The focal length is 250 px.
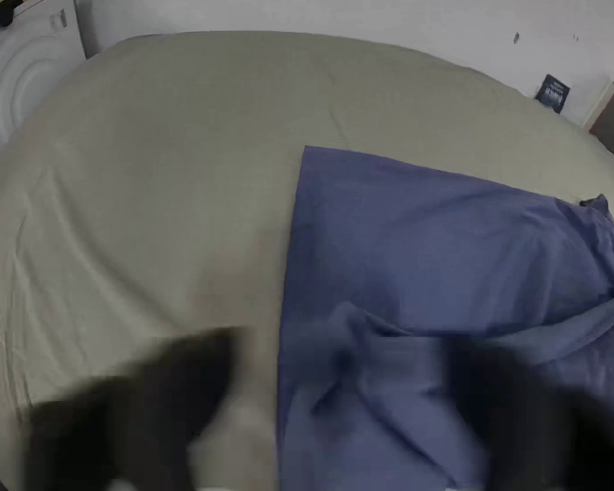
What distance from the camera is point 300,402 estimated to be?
129 millimetres

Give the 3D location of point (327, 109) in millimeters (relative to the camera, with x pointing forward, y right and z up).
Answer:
(300, 23, 178)

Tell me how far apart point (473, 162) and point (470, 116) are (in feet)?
0.53

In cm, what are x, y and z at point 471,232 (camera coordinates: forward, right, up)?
(20.3, 15.4, 1.0)

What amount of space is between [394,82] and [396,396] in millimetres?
475

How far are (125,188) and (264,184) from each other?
0.15m

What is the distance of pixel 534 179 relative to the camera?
0.27 metres

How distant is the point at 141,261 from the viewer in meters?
0.18

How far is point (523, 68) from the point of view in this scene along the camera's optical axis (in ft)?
1.71

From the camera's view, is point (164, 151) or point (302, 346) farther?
point (164, 151)

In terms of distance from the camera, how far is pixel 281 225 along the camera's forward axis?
204 mm

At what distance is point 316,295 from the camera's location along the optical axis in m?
0.17

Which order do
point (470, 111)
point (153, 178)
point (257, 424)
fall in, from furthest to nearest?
point (470, 111)
point (153, 178)
point (257, 424)

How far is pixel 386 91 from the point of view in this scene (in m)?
0.35

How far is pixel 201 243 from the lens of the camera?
192 millimetres

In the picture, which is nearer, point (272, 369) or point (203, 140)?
point (272, 369)

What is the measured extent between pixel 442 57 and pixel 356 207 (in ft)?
2.63

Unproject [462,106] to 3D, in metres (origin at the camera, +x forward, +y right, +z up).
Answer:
(0.364, 0.289, 0.263)

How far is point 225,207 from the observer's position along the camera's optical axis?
0.21m

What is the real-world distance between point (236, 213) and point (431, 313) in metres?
0.17

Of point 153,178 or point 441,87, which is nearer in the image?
point 153,178

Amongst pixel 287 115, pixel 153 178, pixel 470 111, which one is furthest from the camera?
pixel 470 111

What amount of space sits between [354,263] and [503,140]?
1.260 feet
